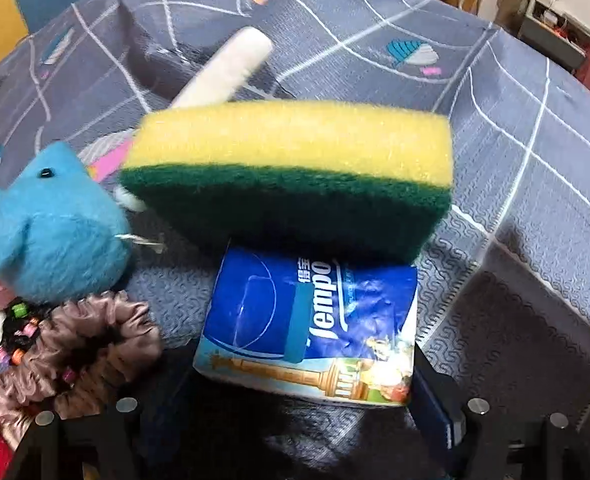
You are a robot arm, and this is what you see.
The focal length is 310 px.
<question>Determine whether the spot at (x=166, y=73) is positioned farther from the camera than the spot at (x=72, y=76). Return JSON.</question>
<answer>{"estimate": false}</answer>
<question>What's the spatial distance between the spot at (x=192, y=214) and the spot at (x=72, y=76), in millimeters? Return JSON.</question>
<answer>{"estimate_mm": 344}</answer>
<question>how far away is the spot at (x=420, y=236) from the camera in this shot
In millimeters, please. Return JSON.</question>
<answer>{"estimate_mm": 86}</answer>
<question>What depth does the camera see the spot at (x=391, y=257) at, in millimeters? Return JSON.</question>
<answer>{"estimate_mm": 105}</answer>
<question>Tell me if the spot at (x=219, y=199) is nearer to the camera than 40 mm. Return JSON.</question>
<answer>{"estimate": false}</answer>
